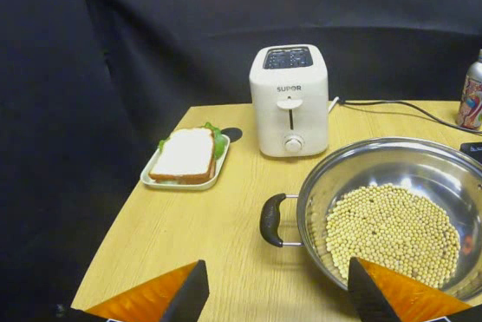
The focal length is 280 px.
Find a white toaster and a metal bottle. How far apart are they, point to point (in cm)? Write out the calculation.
White toaster: at (289, 67), depth ≈ 42.0 cm
Metal bottle: at (478, 77), depth ≈ 41.7 cm
Gap across the image ≈ 36.3 cm
Depth gap = 42.0 - 41.7 = 0.3 cm
Distance = sqrt(gap across the image^2 + depth gap^2) = sqrt(36.3^2 + 0.3^2) = 36.3 cm
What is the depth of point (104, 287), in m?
0.261
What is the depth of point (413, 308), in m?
0.084
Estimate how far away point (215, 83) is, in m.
0.686
